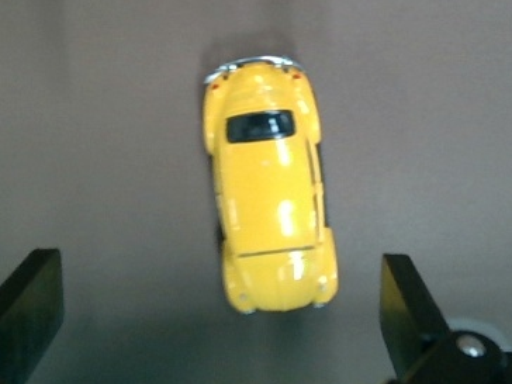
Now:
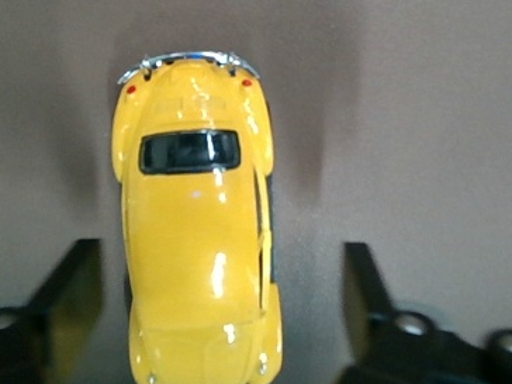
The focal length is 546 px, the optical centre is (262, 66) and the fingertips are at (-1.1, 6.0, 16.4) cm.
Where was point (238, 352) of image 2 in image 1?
[303, 275]
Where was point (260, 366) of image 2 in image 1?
[321, 286]
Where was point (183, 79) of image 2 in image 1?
[251, 77]
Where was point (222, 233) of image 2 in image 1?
[285, 185]
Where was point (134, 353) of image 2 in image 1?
[228, 281]
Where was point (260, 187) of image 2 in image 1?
[312, 151]
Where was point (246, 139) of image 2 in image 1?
[299, 116]
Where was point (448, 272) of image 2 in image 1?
[463, 214]
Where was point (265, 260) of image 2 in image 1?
[319, 205]
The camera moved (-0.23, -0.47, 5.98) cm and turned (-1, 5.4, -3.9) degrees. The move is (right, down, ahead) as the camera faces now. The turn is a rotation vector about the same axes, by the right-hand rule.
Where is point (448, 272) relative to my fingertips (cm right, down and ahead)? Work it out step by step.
Match in image 1: (463, 214)
Lens distortion: small
Corrected for the turn = (463, 214) rotated by (1, -5.4, 3.9) degrees = (396, 211)
Shift in y = 211 - 272 = -61 px
Pixels from centre = 211 - 66 = 145 px
Depth = (focal length * move down - pixels from centre * move ahead) / shift = (546 * (-0.47) - 145 * 5.98) / (-61) = (-256.62 - 867.1) / (-61) = -1123.72 / (-61) = 18.4 cm
Right of the camera = (x - centre x) * depth / focal length = (448 - 262) * 18.4 / 546 = 6.3 cm
Down from the camera = (y - centre y) * depth / focal length = (272 - 66) * 18.4 / 546 = 6.9 cm
From the fingertips = (right, down, depth) - fingertips = (6.3, 6.9, 18.4) - (-1.1, 6.0, 16.4) = (7.4, 0.9, 2.0) cm
If I closed now, would that point be between the fingertips? no
